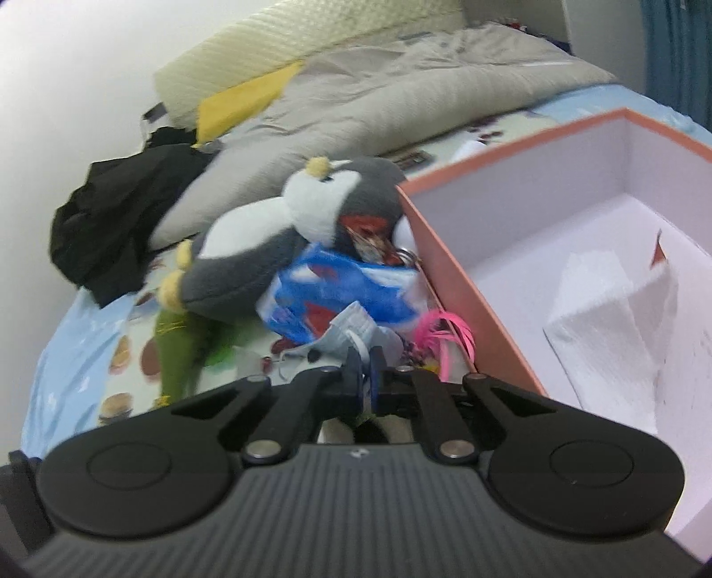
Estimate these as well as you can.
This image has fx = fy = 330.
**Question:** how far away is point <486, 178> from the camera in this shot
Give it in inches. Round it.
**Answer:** 11 in.

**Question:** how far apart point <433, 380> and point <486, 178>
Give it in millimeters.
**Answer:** 245 mm.

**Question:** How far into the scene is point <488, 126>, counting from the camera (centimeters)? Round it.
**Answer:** 55 cm.

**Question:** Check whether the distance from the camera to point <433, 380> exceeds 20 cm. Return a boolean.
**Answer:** False

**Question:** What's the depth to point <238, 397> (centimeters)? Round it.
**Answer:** 8 cm.

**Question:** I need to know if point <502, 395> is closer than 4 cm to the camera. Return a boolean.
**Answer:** False

